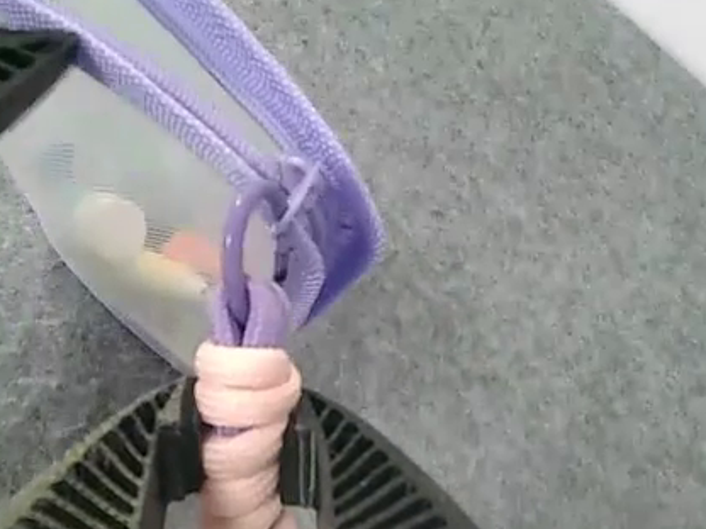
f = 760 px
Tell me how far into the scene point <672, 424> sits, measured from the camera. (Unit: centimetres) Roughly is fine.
Depth: 38 cm.
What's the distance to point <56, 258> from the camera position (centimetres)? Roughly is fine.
The camera is 33 cm from point <56, 258>.
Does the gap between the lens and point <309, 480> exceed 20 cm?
Nope.
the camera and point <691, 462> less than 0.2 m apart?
Nope.
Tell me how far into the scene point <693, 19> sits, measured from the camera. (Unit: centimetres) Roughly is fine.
The depth is 46 cm.
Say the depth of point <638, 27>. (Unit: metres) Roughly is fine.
Approximately 0.48 m.
